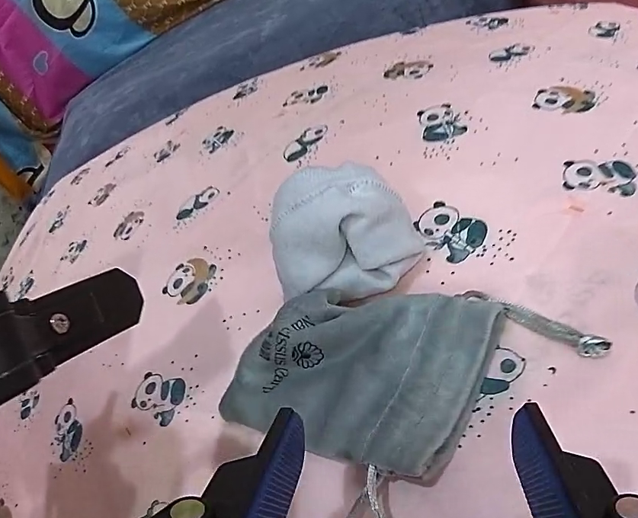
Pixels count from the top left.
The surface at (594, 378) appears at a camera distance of 13.0 cm.
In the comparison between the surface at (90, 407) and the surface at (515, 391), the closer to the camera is the surface at (515, 391).
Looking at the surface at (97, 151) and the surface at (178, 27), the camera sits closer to the surface at (97, 151).
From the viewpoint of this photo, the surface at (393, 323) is 16.5 cm away.
